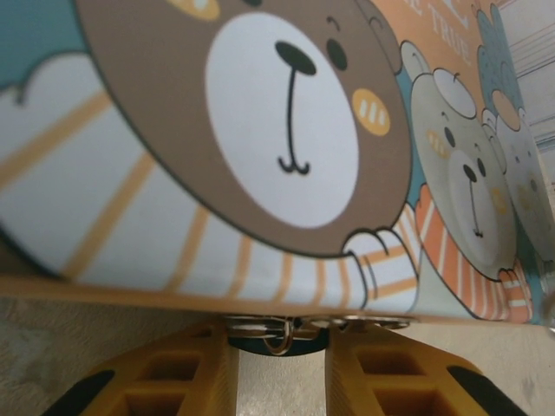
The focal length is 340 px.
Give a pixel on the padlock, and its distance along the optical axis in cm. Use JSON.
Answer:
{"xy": [287, 336], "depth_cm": 7.4}

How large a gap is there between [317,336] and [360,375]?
0.81 inches

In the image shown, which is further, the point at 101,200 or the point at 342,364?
the point at 342,364

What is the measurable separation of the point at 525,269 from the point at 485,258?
0.068 ft

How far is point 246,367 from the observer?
0.106 meters

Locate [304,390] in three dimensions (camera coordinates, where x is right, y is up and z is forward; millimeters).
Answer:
(11, -65, 118)

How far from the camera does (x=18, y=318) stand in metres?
0.073

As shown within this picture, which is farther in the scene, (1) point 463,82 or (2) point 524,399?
(2) point 524,399

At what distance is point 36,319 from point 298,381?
83mm

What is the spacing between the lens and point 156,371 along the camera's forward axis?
7.1cm

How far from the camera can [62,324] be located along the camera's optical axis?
78 mm

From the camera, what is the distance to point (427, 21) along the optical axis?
7.3 cm

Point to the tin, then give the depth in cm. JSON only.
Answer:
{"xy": [286, 130], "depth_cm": 4.0}

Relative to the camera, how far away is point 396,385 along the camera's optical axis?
5.8 cm

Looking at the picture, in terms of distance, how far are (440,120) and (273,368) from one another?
3.59 inches

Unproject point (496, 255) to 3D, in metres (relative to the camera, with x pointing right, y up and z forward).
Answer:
(0.043, -0.010, 0.065)

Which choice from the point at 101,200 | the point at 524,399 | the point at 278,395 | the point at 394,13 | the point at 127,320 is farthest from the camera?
the point at 524,399

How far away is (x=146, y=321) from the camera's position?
0.089 m

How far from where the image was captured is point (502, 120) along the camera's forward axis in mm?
92
